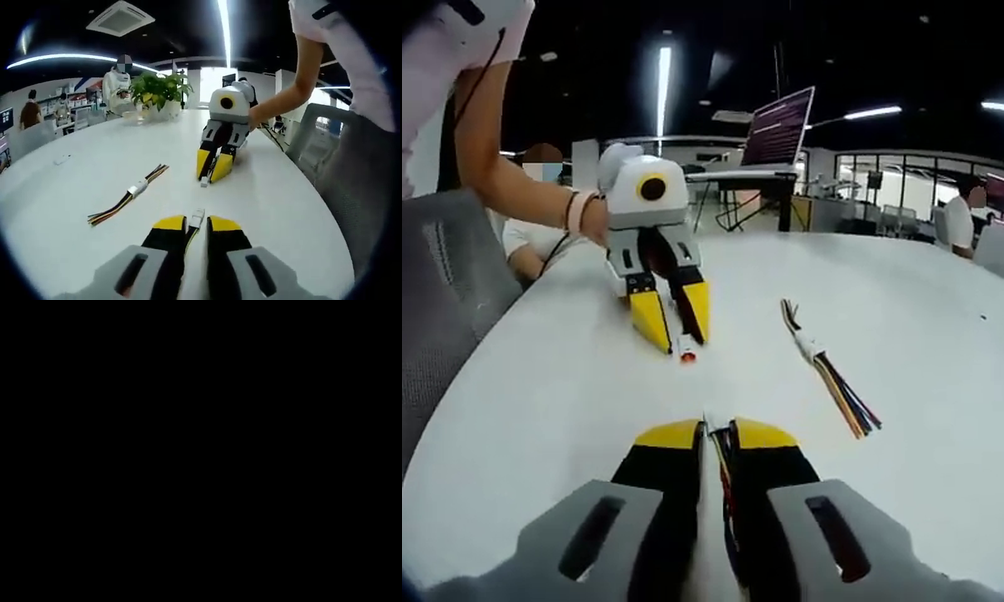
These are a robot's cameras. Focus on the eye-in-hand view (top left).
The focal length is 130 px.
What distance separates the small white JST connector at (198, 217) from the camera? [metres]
Around 0.123 m.

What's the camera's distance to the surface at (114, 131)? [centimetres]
That's 53.8 cm.

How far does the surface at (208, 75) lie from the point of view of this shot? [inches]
Looks like 191.5 in.

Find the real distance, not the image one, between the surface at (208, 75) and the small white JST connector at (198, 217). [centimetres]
I'd say 589.3 cm.

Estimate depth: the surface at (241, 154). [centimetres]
Estimated at 29.5 cm.

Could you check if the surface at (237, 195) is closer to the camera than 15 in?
yes

